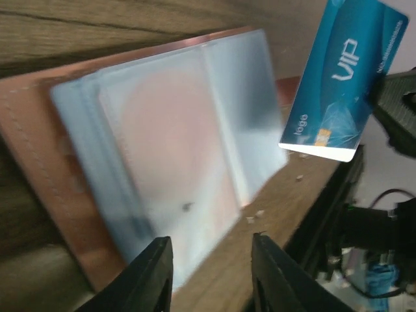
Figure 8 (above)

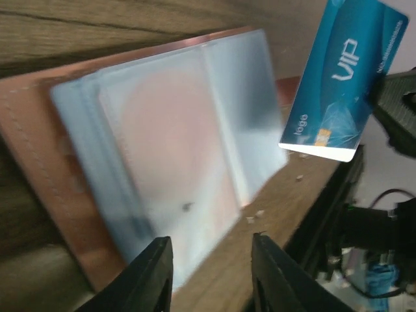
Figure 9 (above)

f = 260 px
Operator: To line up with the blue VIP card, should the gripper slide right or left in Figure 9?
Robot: right
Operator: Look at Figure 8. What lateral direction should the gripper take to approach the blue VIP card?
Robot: right
